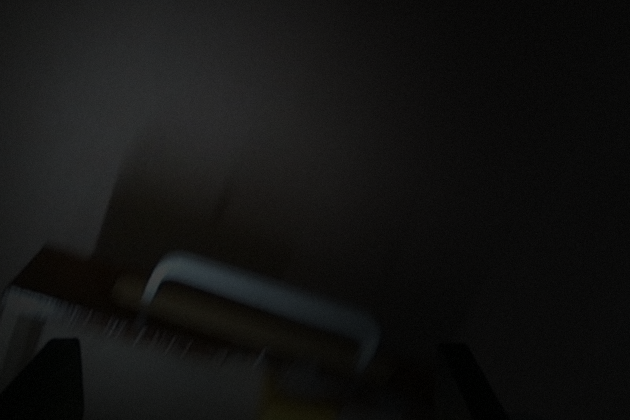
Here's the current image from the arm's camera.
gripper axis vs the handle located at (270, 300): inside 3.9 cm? no
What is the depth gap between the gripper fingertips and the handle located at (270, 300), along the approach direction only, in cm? 25.8 cm
